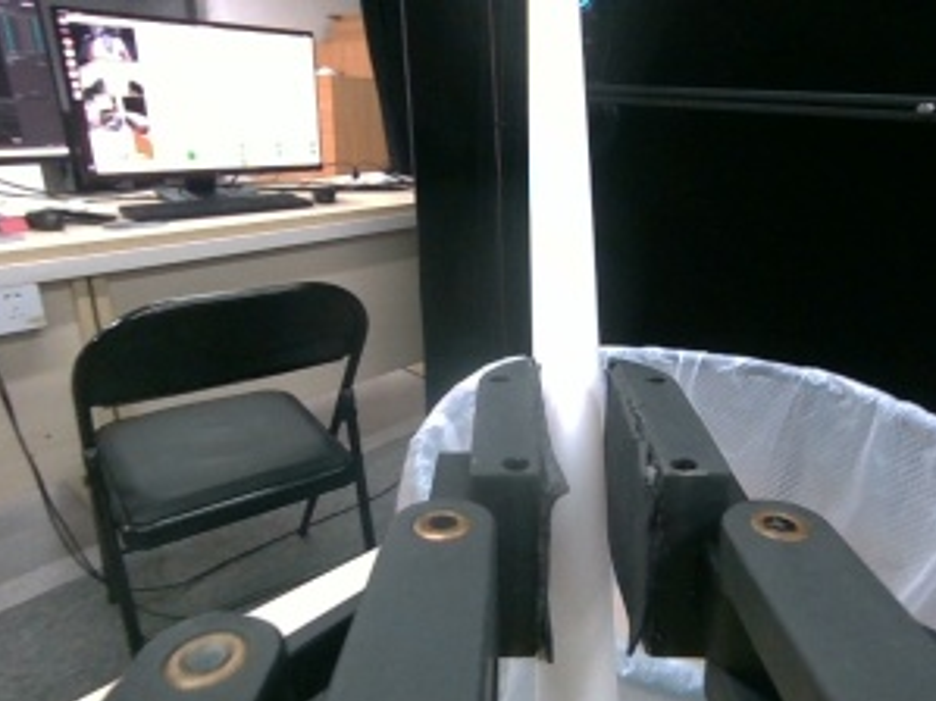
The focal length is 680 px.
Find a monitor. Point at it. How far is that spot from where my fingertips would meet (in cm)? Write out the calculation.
Where the fingertips would meet: pixel (565, 421), depth ≈ 11.4 cm
Monitor: pixel (192, 92), depth ≈ 165.0 cm
Ahead = object depth - fingertip depth = 165.0 - 11.4 = 153.6 cm
Right of the fingertips ≈ -78.0 cm
Down from the fingertips ≈ -70.1 cm
Total distance = √(ahead² + right² + down²) = √(153.6² + (-78.0)² + (-70.1)²) = 186.0 cm
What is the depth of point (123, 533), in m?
1.041
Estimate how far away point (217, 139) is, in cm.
173.2
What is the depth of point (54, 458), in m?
1.385
